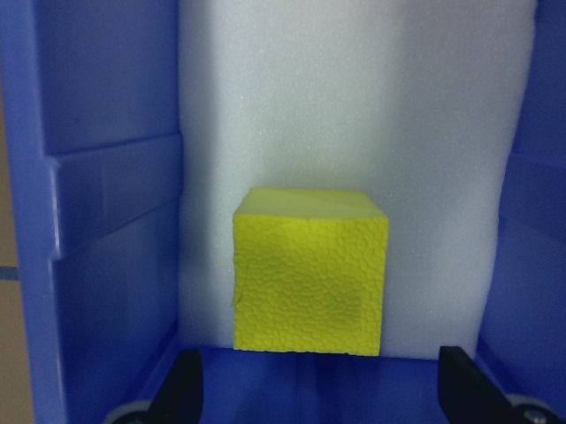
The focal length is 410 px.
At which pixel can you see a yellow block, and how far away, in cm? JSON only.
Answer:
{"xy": [309, 282], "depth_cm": 15.8}

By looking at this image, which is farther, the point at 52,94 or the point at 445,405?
the point at 445,405

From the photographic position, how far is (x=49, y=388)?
0.132 m

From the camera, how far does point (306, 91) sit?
0.641 feet

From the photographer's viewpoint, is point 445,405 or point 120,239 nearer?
point 445,405

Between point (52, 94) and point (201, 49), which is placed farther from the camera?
point (201, 49)

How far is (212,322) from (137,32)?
147mm

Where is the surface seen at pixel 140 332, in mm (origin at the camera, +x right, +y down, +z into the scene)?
(-66, 54, 185)

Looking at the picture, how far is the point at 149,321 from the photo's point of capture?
19.3cm

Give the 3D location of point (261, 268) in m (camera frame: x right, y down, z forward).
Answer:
(-0.010, 0.022, 0.157)

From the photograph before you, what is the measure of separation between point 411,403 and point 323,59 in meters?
0.176

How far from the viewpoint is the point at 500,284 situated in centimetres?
20.5

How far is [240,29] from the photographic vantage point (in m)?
0.190

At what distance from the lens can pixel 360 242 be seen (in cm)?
15.3

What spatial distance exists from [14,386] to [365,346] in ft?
0.878

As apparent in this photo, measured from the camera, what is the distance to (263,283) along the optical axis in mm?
159

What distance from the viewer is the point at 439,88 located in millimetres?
192

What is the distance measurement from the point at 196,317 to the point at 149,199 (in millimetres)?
80
